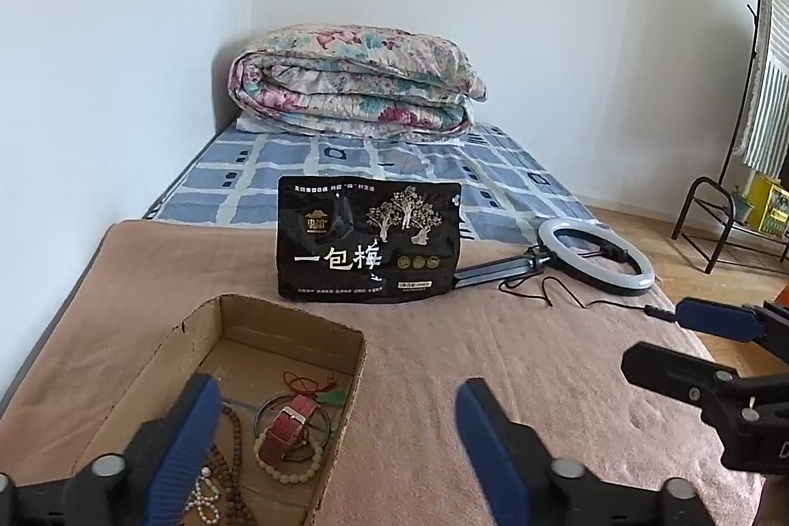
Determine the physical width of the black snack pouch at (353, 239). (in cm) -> 15.7 cm.
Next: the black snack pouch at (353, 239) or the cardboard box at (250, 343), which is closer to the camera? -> The cardboard box.
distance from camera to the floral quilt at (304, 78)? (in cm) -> 109.4 cm.
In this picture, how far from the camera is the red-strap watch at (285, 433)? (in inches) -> 12.2 in.
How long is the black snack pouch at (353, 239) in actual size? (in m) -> 0.235 m.
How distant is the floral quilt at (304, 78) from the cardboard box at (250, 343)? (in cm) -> 89.4 cm.
